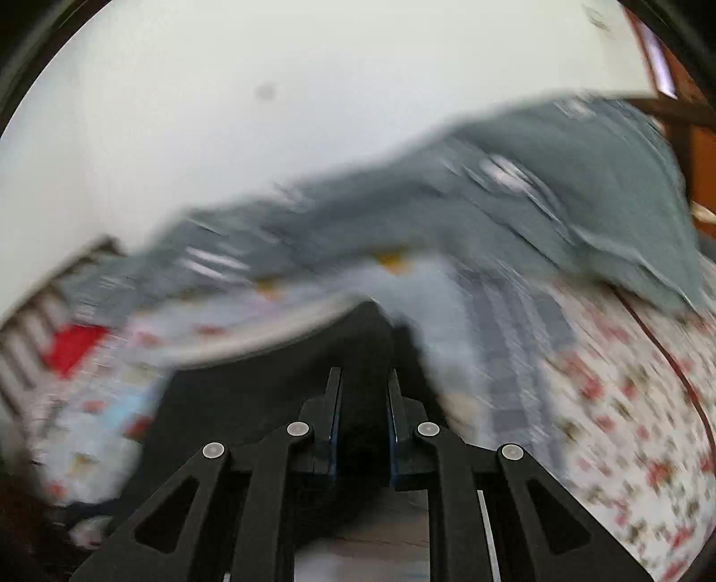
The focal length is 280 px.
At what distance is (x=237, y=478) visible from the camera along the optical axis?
6.4 cm

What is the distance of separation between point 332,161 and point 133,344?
0.713 meters

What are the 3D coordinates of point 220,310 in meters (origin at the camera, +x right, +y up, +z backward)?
(-0.290, -0.011, -0.512)

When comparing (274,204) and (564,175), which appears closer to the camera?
(564,175)

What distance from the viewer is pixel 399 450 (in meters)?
0.074

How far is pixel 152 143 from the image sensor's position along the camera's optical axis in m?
0.671

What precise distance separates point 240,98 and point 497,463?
92.2 cm

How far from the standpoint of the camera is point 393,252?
17.59 inches

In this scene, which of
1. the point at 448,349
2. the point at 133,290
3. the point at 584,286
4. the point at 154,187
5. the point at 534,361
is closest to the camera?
the point at 534,361

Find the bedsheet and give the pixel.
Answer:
(627, 402)

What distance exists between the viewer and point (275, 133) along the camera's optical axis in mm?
636

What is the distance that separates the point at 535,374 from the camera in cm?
20.2

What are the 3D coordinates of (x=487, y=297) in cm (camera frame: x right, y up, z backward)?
(15.6, 1.0, -32.4)

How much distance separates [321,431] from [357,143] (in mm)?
711

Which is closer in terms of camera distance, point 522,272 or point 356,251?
point 522,272

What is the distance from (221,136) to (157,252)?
15.80 inches

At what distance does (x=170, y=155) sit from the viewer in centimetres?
69.7

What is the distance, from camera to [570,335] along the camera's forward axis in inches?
8.78
